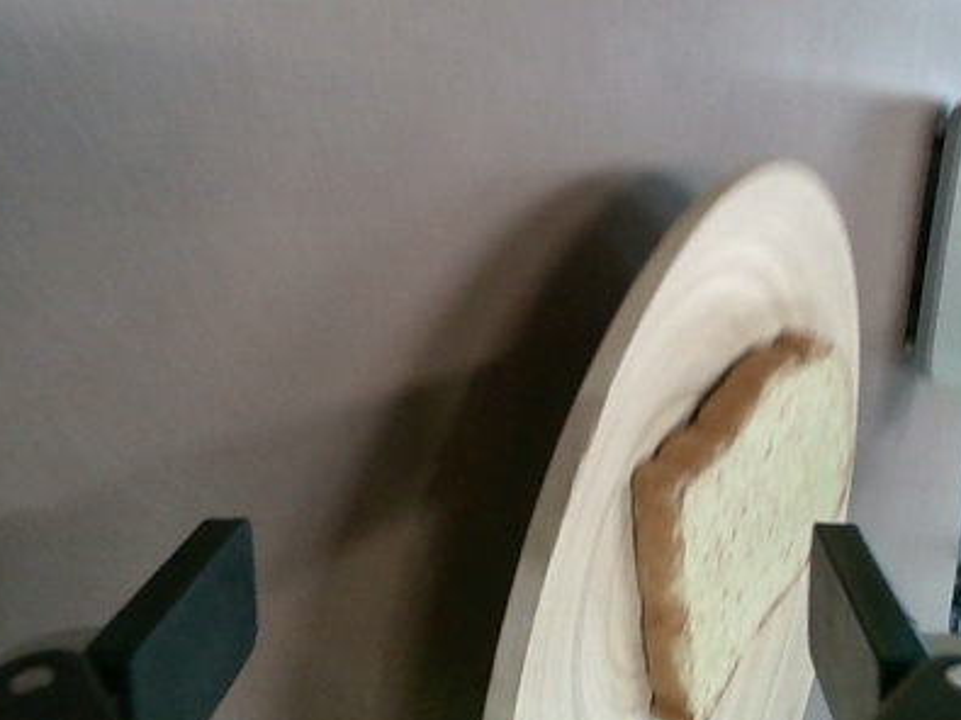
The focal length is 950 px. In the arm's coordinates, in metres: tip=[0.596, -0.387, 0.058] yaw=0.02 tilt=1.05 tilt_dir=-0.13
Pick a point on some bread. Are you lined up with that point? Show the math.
Bread: at (733, 492)
Spot straight below the gripper: (280, 492)
Error right in the picture ~ 0.170 m
Error up in the picture ~ -0.071 m
Picture right, in the arm's axes = (cos(yaw), sin(yaw)) = (cos(0.02), sin(0.02)) = (1.000, 0.020)
Picture up, in the arm's axes = (-sin(yaw), cos(yaw)) = (-0.020, 1.000)
Move = error right * picture right + error up * picture up = 0.170 * (1.000, 0.020) + (-0.071) * (-0.020, 1.000) = (0.171, -0.068) m
New position = tip + move = (0.596, -0.387) + (0.171, -0.068) = (0.767, -0.455) m
Length of the move = sqrt(0.171**2 + (-0.068)**2) = 0.184 m
Lined up (within 0.02 m)? 0.184 >= 0.02, so no
